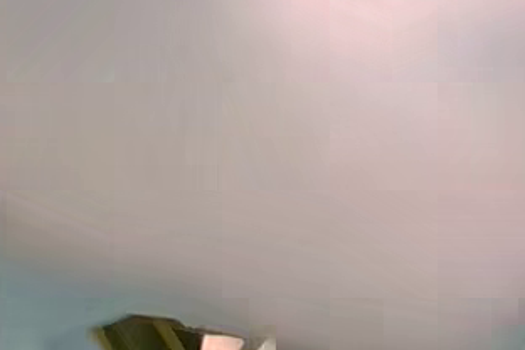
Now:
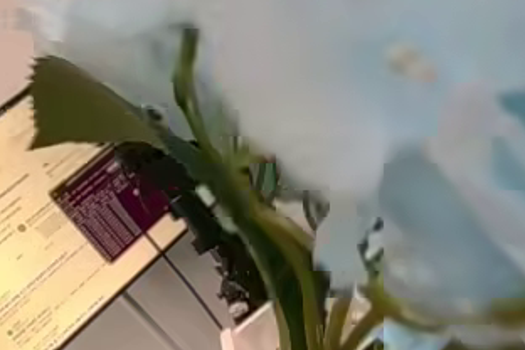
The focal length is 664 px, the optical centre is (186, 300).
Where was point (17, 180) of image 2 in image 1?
out of view
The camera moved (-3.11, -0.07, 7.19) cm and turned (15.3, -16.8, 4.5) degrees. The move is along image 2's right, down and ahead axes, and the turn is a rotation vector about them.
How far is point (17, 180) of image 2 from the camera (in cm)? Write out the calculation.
In image 1: out of view, so can't triangulate
Depth by eye ≈ 189.8 cm
